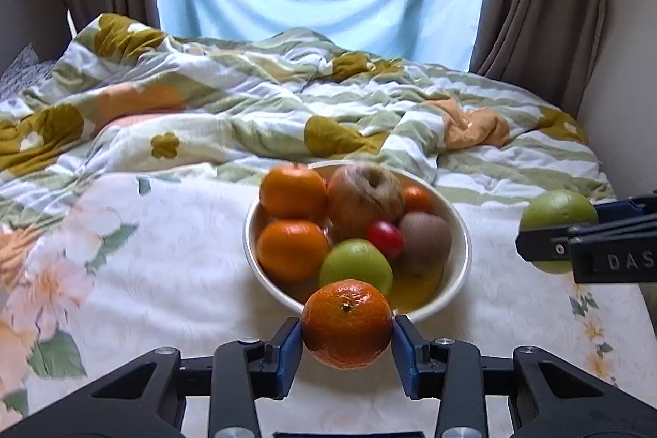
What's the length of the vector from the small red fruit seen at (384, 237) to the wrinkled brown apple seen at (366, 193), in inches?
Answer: It comes to 1.6 inches.
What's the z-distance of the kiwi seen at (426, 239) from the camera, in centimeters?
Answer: Somewhere near 31.0 centimeters.
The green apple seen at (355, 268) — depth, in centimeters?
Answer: Around 27.1 centimeters.
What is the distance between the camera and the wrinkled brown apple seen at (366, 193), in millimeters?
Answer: I'd estimate 311 millimeters.
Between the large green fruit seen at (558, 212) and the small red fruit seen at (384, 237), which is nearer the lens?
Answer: The large green fruit is nearer.
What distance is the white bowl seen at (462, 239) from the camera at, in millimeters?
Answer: That's 327 millimeters.
